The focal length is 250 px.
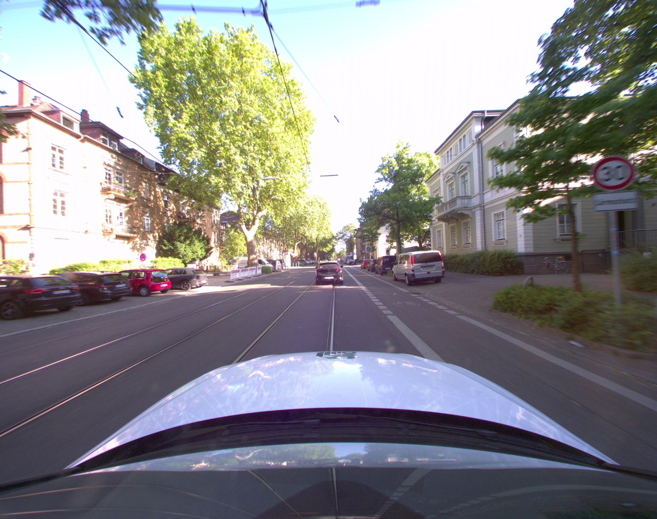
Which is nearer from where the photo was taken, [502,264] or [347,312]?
[347,312]

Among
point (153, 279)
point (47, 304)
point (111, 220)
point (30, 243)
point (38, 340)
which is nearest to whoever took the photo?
point (38, 340)

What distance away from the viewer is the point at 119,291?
11.3 m

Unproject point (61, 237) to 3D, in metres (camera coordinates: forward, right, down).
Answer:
(20.12, -22.20, -1.68)

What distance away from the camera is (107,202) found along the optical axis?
2427 centimetres

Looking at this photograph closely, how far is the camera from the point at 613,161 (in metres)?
4.24

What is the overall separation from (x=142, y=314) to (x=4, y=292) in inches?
179

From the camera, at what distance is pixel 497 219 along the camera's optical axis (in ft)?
54.6

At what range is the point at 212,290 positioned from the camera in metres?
15.8

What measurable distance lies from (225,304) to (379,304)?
18.7 feet

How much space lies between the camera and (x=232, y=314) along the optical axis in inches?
284

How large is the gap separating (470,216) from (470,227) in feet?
2.84

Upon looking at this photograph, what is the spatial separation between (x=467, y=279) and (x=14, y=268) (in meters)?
27.2

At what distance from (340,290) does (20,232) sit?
24893mm

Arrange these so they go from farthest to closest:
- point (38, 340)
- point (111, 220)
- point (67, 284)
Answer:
1. point (111, 220)
2. point (67, 284)
3. point (38, 340)

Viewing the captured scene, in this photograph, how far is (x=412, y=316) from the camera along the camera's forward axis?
21.5 ft

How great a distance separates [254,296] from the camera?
35.7ft

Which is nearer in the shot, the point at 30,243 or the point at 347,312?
the point at 347,312

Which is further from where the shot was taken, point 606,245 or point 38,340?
point 606,245

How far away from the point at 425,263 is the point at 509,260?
5.13 meters

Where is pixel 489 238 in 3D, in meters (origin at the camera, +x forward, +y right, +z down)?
(17.35, 11.03, -1.39)

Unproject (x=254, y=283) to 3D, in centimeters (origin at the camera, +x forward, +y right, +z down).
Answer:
(1839, -588, 186)

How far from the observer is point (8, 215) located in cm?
1843
